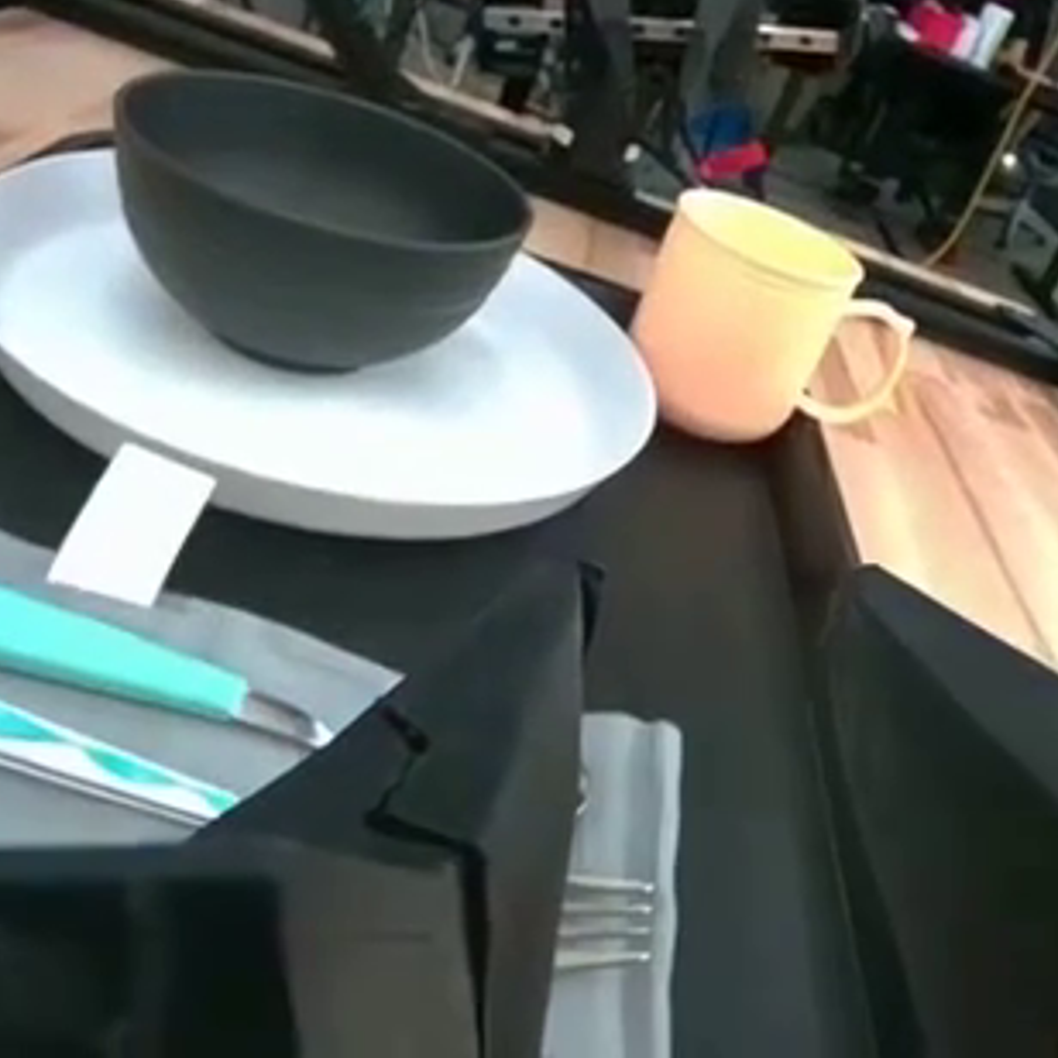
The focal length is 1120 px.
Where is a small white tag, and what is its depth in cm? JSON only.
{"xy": [139, 513], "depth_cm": 28.9}
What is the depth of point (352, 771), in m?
0.066
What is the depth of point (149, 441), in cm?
31.7
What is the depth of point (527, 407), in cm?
45.4
